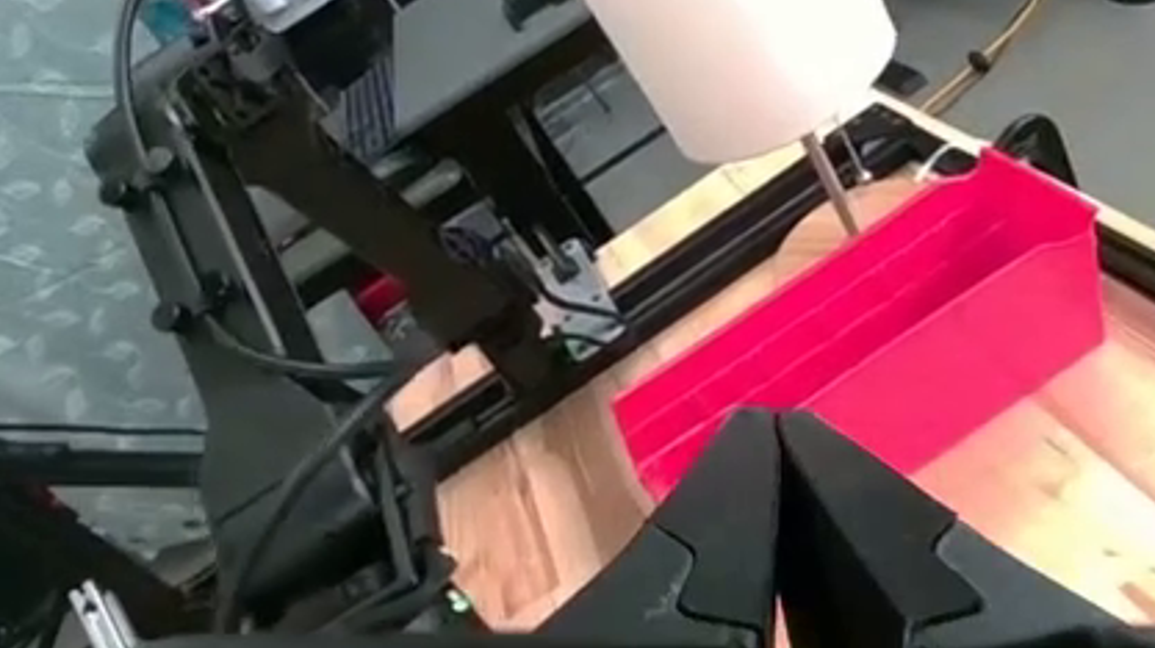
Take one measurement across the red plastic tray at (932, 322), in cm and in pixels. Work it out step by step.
Real size ~ 13.3 cm
Edge pixels: (815, 267), (941, 453)
Size in the image = sqrt((941 - 815)**2 + (453 - 267)**2) = 225 px
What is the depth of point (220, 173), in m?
0.40
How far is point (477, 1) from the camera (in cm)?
133.9
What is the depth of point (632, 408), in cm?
54.9
